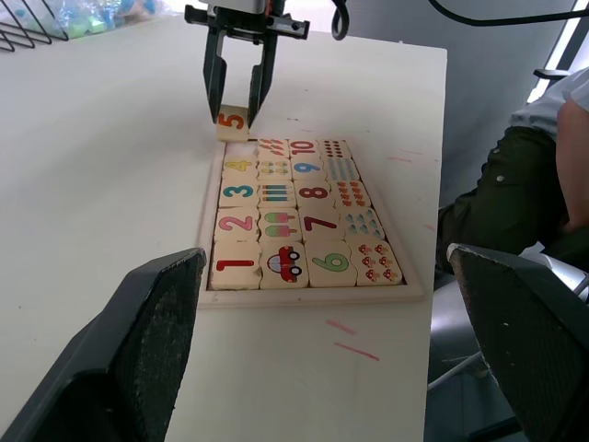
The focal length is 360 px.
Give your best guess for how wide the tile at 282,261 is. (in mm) About 27 mm.
